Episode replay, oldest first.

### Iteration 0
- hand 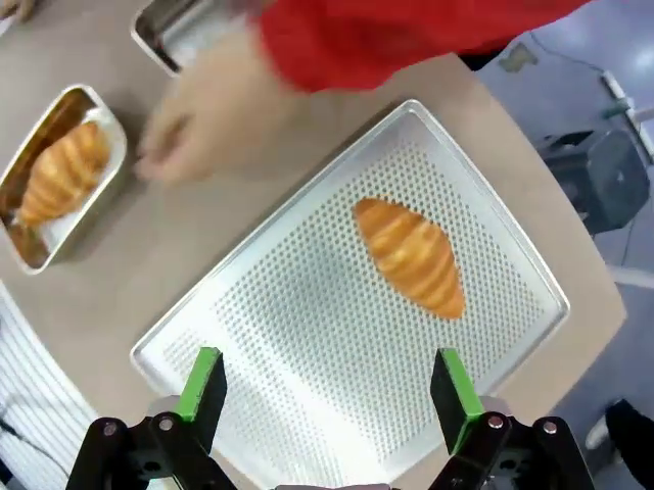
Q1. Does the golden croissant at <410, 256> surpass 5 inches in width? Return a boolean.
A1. false


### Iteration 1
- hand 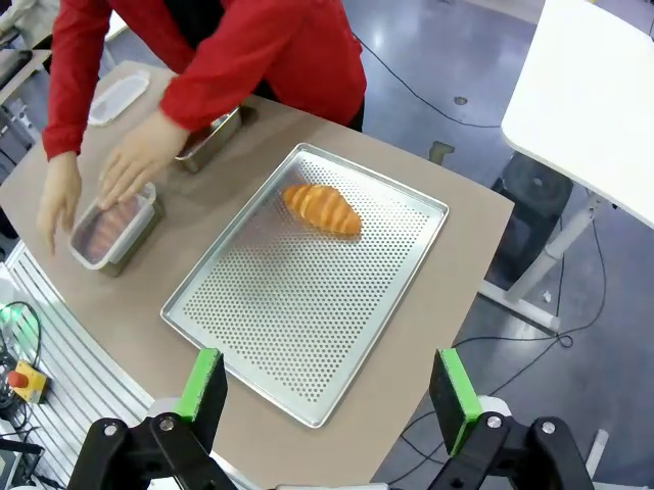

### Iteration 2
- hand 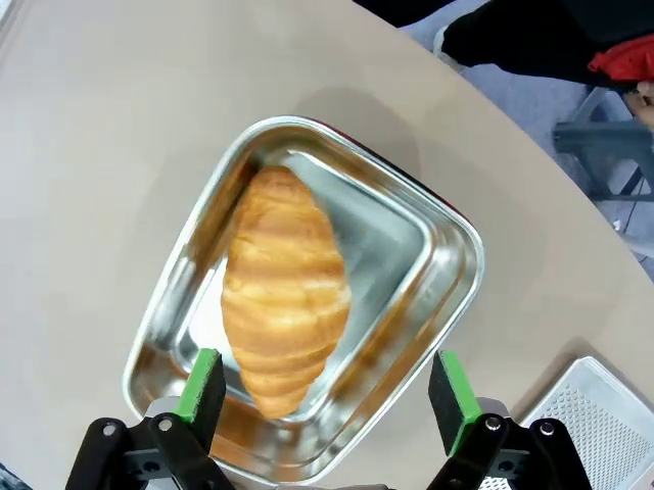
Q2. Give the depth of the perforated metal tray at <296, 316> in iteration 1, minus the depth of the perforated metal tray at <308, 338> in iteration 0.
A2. 6.8 inches

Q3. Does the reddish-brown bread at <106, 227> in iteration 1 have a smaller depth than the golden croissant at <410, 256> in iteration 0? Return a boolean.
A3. false

